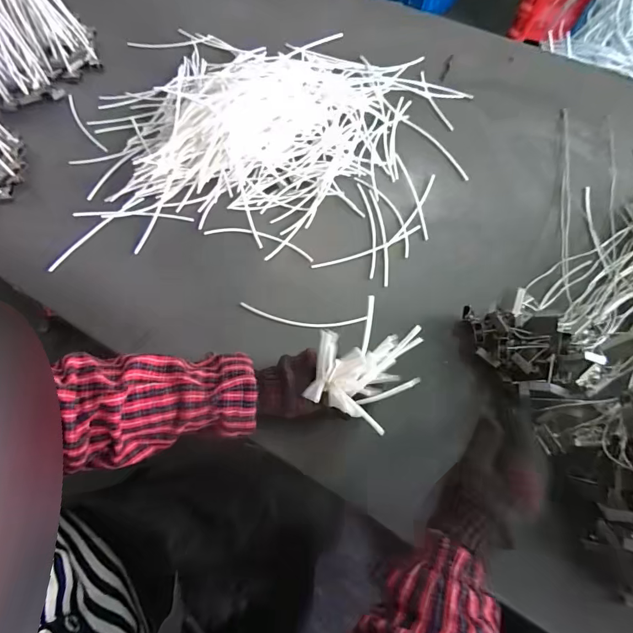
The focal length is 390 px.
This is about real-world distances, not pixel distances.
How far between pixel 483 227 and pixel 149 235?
0.529 meters

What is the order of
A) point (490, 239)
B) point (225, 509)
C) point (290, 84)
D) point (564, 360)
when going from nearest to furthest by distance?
point (225, 509) → point (564, 360) → point (490, 239) → point (290, 84)

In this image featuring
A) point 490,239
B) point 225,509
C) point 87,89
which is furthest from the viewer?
point 87,89

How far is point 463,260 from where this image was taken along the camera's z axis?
59.6cm

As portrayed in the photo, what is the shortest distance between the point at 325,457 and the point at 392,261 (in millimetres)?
304

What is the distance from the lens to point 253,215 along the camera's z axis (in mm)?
637

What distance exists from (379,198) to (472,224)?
0.155m

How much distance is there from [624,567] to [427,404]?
0.810 ft

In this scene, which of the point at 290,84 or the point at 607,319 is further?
the point at 290,84

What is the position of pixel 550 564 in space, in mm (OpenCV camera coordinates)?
(267, 284, 452)

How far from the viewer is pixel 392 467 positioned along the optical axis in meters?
0.477

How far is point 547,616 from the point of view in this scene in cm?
41.7

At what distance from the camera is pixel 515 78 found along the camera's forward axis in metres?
0.831

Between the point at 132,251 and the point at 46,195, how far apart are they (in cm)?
21.1

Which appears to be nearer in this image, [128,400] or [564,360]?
[128,400]

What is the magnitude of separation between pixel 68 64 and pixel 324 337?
2.865ft

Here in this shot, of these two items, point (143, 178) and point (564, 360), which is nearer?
point (564, 360)

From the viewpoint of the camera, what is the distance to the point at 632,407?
15.84 inches

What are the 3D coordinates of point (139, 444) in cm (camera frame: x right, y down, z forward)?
(-19.6, 14.1, 41.8)

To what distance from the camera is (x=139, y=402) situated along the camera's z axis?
0.394 m

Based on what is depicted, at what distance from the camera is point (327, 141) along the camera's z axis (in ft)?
2.229

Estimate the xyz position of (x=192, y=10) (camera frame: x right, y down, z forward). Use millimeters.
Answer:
(-351, -863, 1085)

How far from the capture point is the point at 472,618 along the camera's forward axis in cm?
29.5
